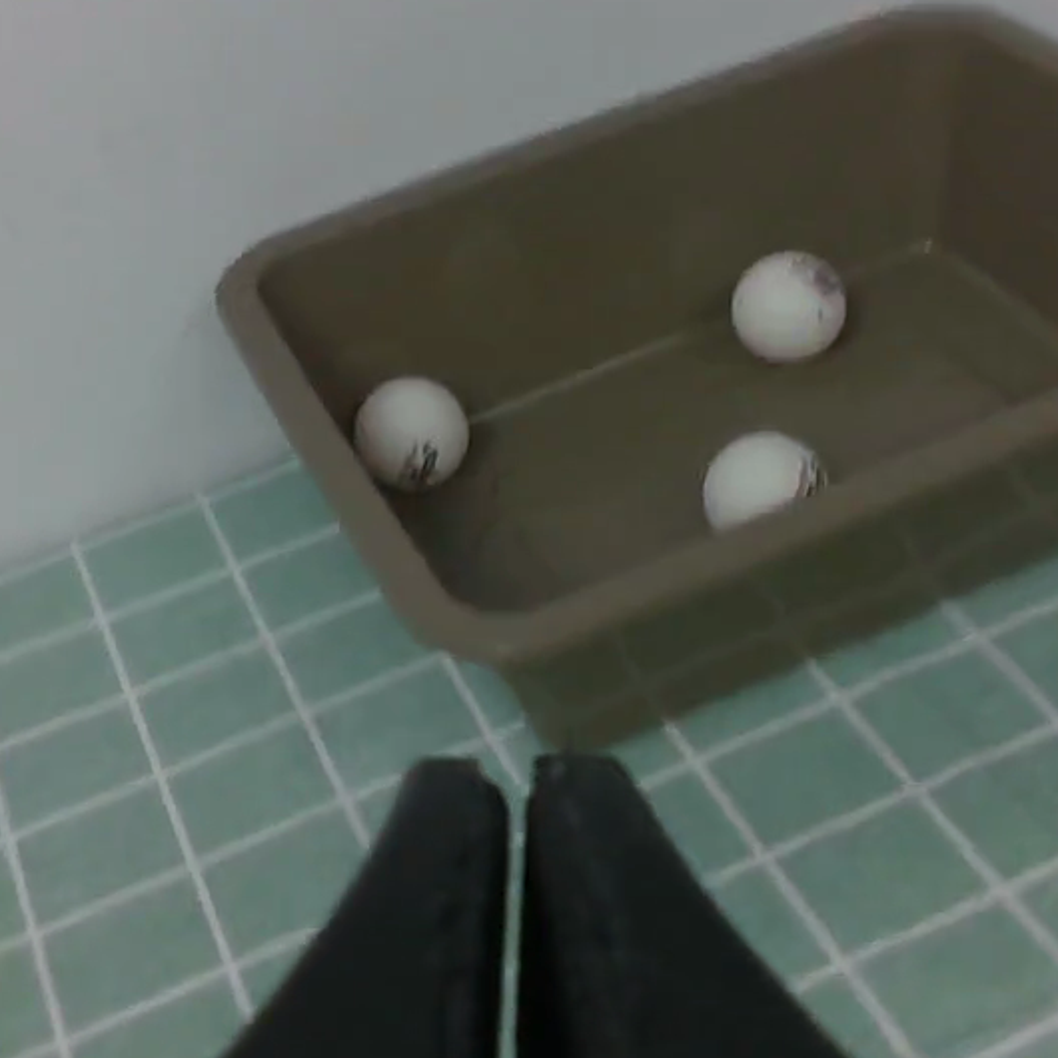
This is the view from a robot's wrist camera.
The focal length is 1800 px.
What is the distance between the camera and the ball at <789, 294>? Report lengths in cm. 64.0 centimetres
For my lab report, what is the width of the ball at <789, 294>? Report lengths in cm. 4.0 centimetres
